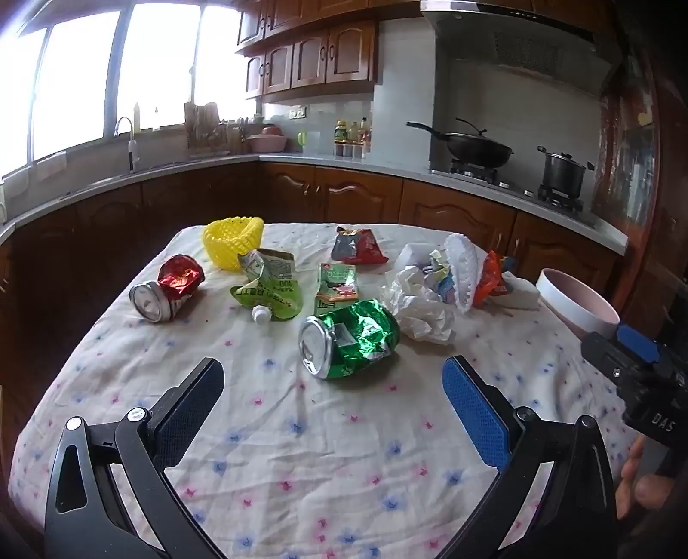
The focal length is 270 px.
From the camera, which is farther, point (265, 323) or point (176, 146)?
point (176, 146)

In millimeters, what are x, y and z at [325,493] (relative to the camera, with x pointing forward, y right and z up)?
(133, -4, -137)

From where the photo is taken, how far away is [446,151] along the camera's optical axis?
1.16 metres

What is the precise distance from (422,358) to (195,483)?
0.753 feet

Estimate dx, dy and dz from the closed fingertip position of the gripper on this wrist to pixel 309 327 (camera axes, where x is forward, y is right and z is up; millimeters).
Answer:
(100, -19, -4)

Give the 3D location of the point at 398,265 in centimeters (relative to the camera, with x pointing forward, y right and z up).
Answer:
(37.0, 9.6, 2.5)

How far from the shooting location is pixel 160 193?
3.444 feet

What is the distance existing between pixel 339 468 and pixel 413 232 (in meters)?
0.52

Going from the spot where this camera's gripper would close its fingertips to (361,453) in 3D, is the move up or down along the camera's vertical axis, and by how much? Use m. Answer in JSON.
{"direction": "down", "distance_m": 0.087}

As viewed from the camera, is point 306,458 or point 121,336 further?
point 121,336

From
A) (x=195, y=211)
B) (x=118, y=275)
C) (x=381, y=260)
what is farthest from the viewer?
(x=195, y=211)

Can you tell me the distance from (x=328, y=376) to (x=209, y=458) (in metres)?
0.12

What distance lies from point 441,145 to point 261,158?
3.312 ft

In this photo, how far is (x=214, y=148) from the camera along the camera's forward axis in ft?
4.91

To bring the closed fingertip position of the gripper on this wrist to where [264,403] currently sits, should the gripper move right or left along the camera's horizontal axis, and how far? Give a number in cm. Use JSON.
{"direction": "left", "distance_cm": 5.4}

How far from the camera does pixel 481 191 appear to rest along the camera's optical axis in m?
0.79

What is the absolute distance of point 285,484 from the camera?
0.449 feet

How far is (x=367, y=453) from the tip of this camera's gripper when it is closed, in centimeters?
9.6

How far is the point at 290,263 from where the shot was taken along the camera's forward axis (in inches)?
14.53

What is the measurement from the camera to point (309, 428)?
0.18m

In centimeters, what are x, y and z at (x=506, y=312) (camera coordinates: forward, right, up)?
(32.0, 25.1, -4.3)

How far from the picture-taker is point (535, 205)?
0.68 meters

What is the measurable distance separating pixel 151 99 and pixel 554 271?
2.24m

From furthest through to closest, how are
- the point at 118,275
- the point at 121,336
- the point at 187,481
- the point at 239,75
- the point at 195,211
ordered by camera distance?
the point at 239,75 > the point at 195,211 > the point at 118,275 > the point at 121,336 > the point at 187,481

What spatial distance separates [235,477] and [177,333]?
0.18m

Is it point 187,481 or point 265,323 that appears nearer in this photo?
point 187,481

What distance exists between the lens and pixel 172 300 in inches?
10.25
